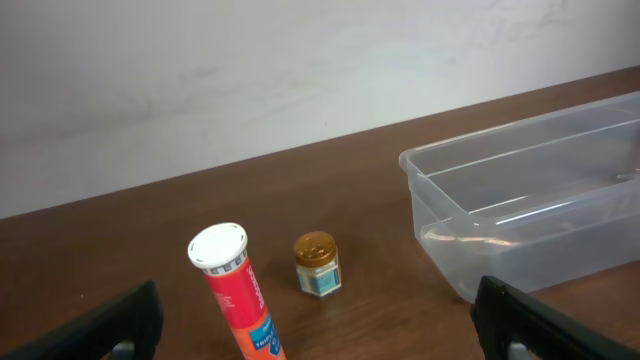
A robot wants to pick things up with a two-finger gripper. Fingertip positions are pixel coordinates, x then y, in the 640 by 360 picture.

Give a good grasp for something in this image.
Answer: [[286, 276], [349, 260]]

